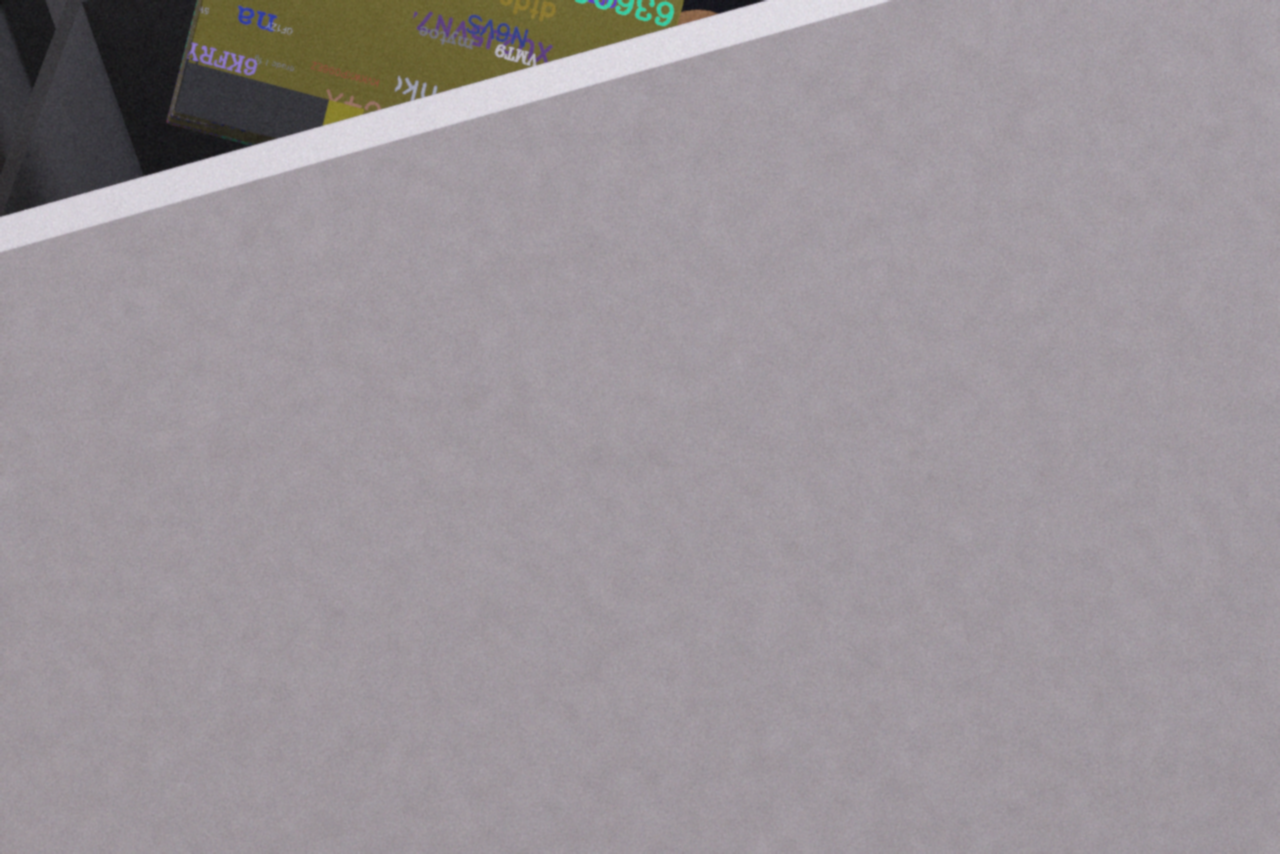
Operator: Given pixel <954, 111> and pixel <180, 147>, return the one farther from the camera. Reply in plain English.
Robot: Between pixel <954, 111> and pixel <180, 147>, the object deeper in the scene is pixel <180, 147>.
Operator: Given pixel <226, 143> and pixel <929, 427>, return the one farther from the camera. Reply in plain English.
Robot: Between pixel <226, 143> and pixel <929, 427>, the object deeper in the scene is pixel <226, 143>.
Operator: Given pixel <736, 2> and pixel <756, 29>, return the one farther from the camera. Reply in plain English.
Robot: Between pixel <736, 2> and pixel <756, 29>, the object deeper in the scene is pixel <736, 2>.
